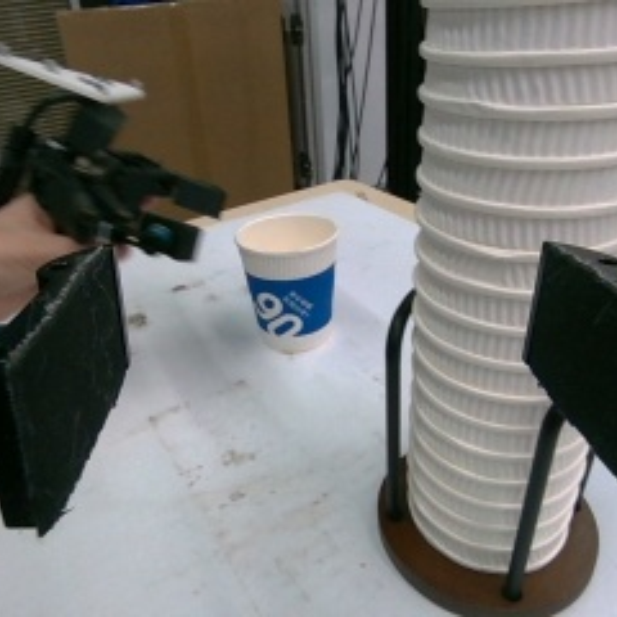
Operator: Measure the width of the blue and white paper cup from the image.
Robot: 64 mm
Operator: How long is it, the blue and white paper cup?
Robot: 108 mm
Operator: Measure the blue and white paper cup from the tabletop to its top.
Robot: 90 mm
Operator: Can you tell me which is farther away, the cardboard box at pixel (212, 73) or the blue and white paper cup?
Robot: the cardboard box
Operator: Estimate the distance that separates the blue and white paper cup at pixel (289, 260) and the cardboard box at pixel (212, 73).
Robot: 1599 mm
